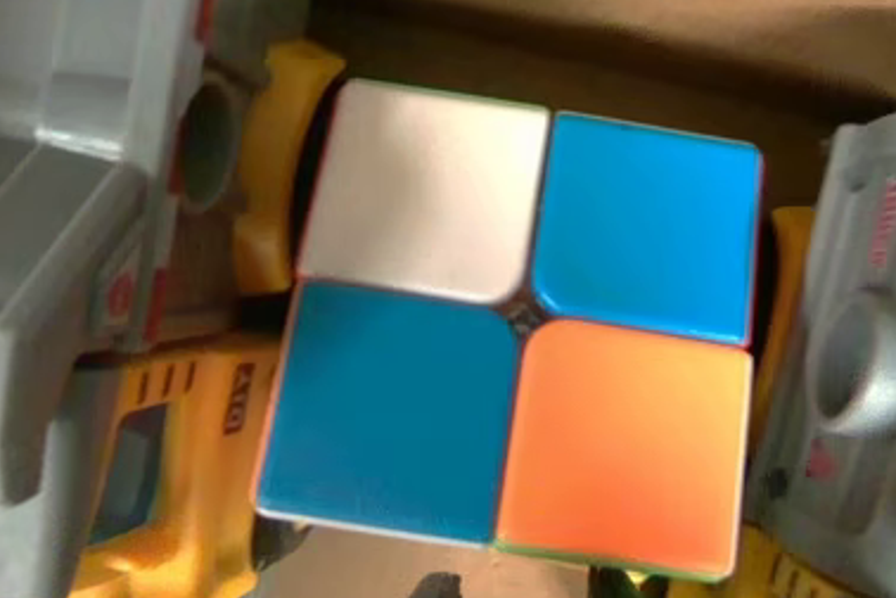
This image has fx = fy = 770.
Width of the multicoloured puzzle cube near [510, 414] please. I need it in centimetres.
5.5
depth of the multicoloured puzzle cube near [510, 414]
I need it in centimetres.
9.2
